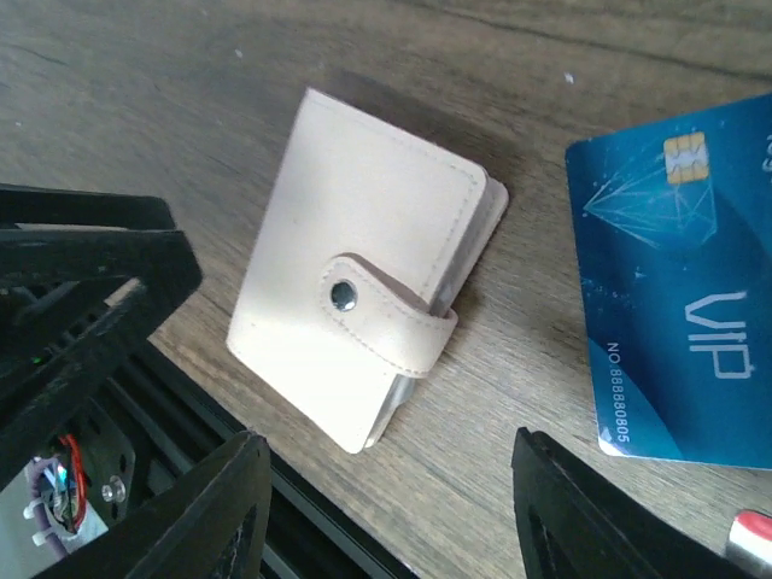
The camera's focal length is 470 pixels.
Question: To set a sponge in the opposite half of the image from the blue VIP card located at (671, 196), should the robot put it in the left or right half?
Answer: left

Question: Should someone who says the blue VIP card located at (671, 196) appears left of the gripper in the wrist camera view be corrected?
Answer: yes

